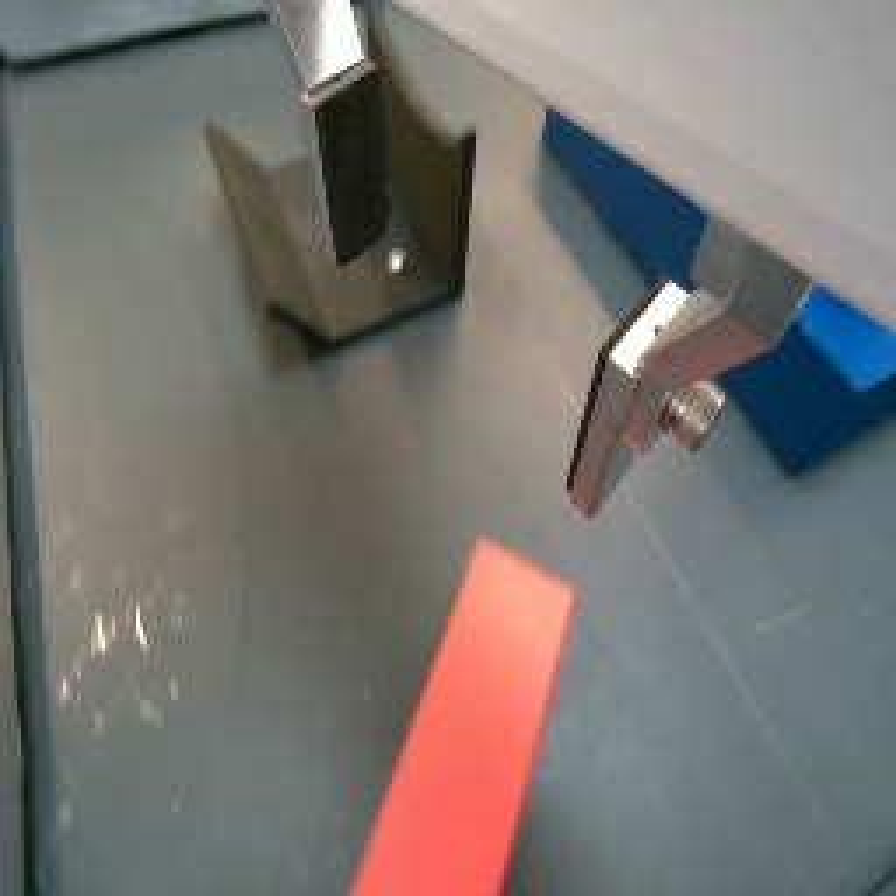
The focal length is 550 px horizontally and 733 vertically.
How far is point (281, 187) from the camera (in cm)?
32.9
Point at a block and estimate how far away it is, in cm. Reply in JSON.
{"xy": [456, 799], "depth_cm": 17.0}
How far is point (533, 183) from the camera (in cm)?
35.2
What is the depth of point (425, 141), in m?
0.278
